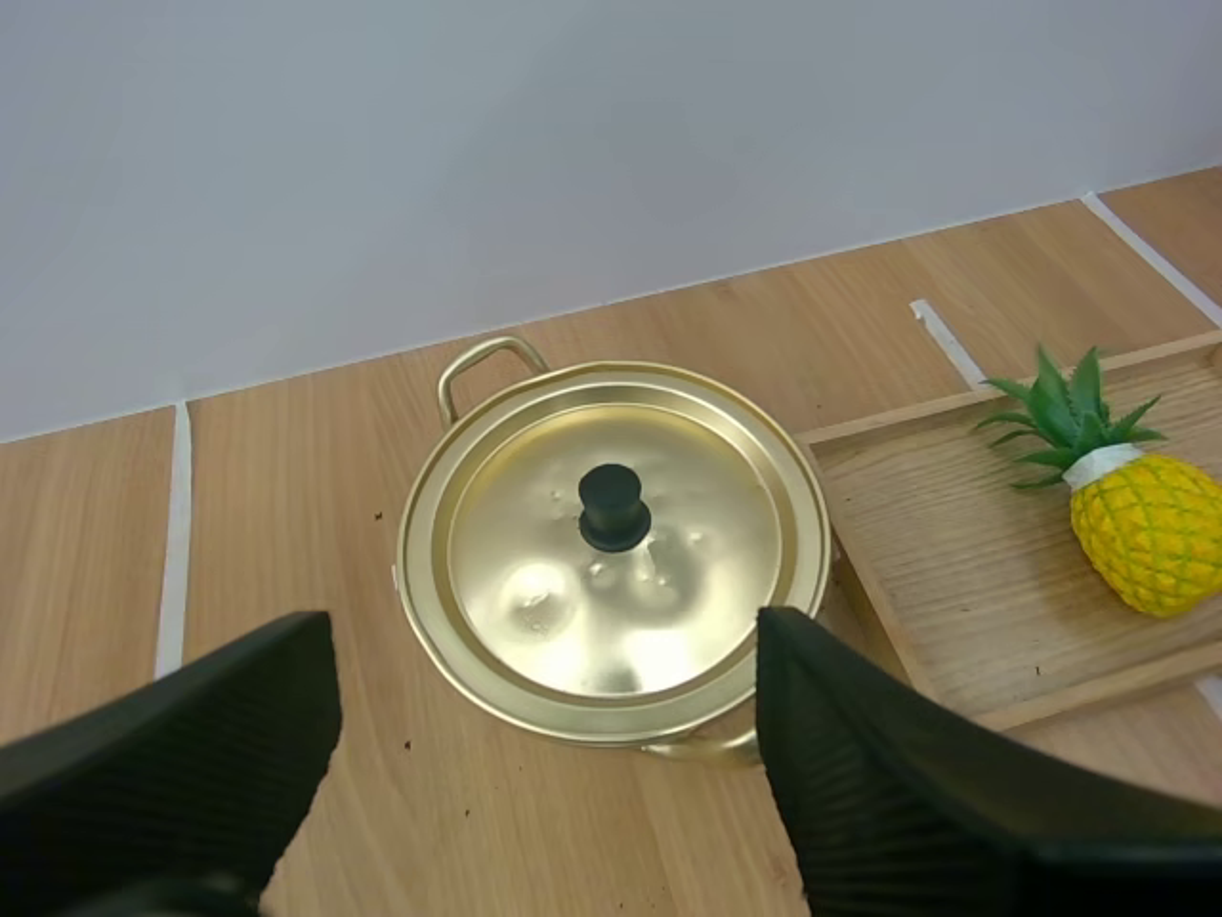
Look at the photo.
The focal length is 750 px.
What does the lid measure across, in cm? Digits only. 16.8
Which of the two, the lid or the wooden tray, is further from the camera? wooden tray
